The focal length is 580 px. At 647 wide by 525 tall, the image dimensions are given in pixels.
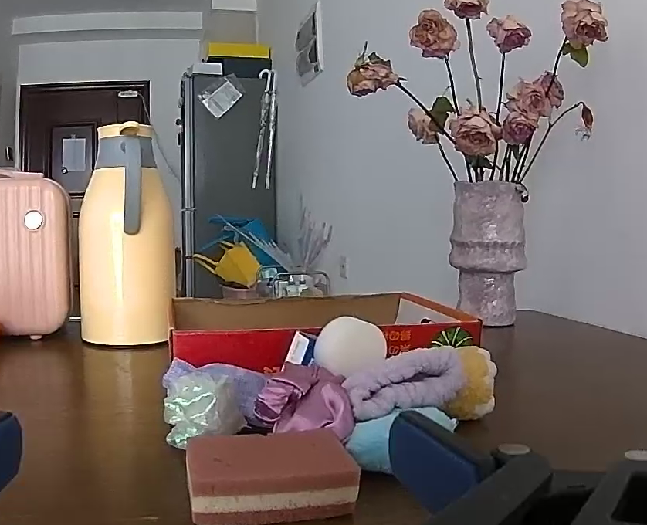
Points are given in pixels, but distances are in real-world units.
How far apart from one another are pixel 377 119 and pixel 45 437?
5.670ft

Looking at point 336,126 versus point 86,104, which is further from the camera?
point 86,104

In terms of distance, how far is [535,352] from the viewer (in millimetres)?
742

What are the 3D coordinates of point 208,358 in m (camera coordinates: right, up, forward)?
(-0.105, -0.089, 0.524)

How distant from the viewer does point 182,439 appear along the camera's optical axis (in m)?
0.398

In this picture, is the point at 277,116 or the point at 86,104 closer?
the point at 277,116

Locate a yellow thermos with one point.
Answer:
(126,259)

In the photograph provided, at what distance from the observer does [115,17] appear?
4.325 m

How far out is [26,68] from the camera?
438.3cm

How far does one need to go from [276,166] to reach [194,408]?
3105 millimetres

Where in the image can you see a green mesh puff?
(200, 406)

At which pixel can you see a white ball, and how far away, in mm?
(353, 344), 489 mm

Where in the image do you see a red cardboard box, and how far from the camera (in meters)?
(233,348), 0.530 meters

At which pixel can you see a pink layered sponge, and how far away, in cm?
(272, 476), 31.0 cm

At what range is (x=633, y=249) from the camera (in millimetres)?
870

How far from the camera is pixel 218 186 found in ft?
11.017

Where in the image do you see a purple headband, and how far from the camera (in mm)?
[404,379], 432 mm

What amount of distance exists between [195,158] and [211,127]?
0.211 metres

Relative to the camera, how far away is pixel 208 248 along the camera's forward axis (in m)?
3.300

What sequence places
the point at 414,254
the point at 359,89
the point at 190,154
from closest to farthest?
the point at 359,89 → the point at 414,254 → the point at 190,154

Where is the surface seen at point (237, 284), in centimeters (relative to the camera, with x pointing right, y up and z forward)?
(-45.5, -11.6, 303.9)

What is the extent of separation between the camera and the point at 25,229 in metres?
0.724

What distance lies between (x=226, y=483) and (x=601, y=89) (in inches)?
36.44
